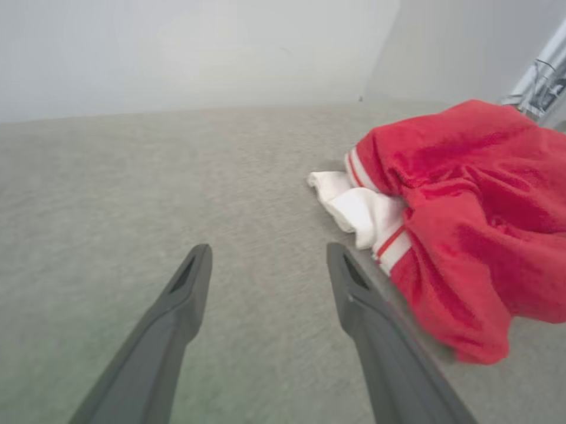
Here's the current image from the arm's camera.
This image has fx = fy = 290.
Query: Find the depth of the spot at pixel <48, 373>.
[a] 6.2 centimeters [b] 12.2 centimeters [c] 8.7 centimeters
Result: [b]
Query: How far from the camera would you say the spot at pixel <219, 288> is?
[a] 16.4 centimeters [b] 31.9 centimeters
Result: [a]
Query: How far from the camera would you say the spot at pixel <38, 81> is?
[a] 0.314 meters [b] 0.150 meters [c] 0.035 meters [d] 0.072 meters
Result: [a]
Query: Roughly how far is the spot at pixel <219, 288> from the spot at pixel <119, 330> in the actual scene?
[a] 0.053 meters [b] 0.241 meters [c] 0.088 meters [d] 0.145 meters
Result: [a]
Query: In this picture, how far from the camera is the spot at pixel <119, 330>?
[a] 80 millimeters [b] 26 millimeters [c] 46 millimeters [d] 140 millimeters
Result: [d]
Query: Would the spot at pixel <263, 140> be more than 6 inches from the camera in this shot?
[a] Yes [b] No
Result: [a]
